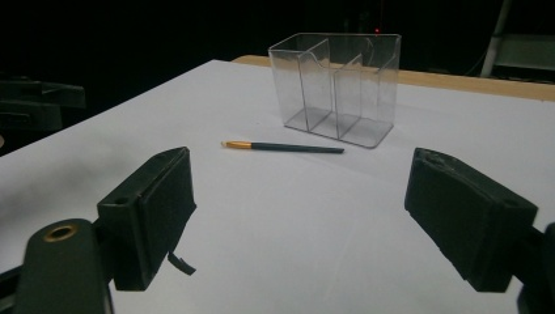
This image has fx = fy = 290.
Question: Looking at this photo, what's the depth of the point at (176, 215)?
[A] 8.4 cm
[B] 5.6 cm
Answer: [A]

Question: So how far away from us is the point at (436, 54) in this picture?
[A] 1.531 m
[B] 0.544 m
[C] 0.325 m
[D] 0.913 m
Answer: [A]

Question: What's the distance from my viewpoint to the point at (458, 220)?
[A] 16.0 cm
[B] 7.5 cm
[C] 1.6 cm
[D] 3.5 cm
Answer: [B]

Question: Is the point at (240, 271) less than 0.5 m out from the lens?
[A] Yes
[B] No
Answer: [A]

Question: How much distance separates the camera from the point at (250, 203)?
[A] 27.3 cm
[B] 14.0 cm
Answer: [A]

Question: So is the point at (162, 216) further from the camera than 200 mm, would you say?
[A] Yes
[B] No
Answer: [B]

